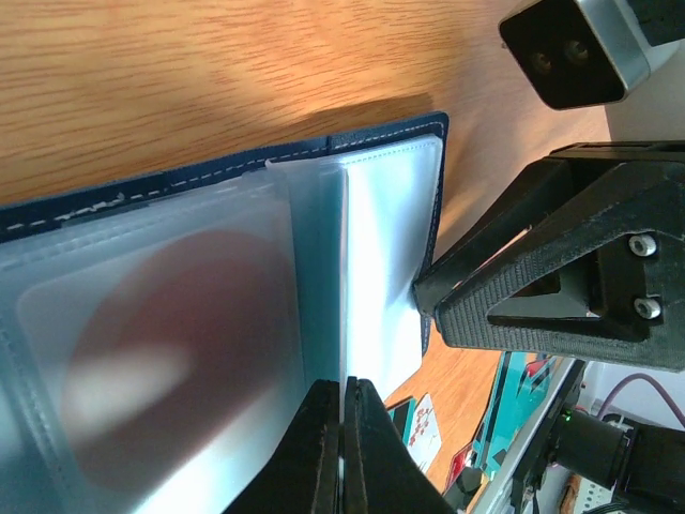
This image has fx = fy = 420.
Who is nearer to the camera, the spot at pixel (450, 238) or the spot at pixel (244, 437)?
the spot at pixel (244, 437)
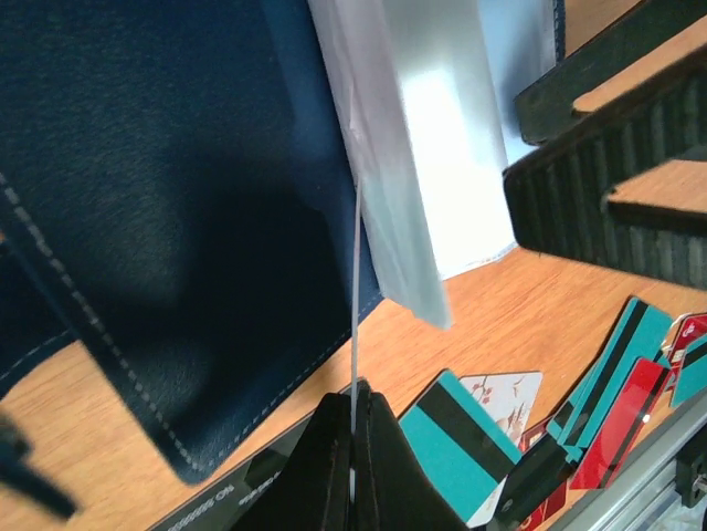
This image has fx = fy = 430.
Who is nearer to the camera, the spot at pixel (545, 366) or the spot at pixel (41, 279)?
the spot at pixel (41, 279)
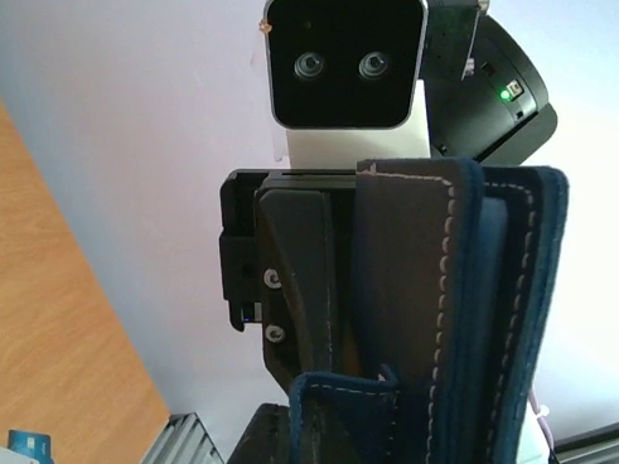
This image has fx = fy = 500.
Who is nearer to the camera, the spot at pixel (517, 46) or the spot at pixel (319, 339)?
the spot at pixel (319, 339)
